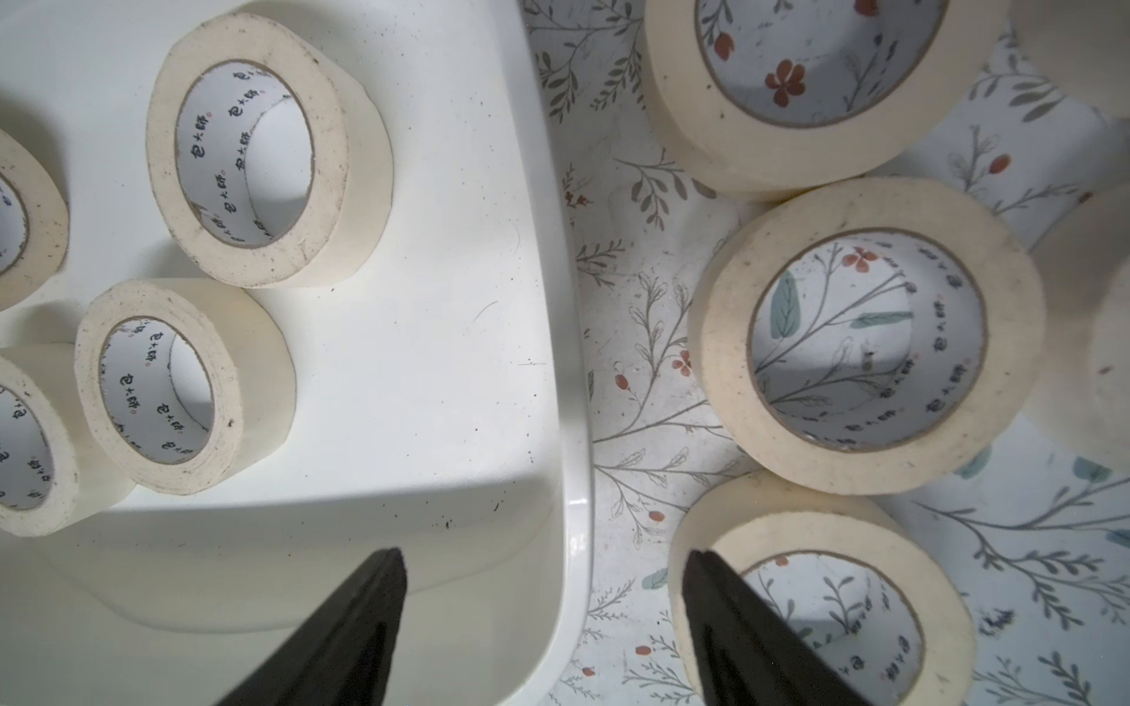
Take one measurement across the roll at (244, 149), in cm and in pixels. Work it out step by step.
Physical span ≈ 12.7 cm
Edge pixels: (147, 152), (390, 147)
Apparent span = √((390 - 147)² + (152 - 147)²) = 243 px
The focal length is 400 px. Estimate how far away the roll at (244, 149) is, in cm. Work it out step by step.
Depth = focal length · physical span / apparent span = 400 · 12.7 / 243 = 20.9 cm
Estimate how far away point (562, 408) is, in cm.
12.2
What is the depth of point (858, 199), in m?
0.146
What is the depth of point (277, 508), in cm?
26.3
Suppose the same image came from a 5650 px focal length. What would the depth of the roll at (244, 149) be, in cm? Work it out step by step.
Depth = focal length · physical span / apparent span = 5650 · 12.7 / 243 = 295.3 cm
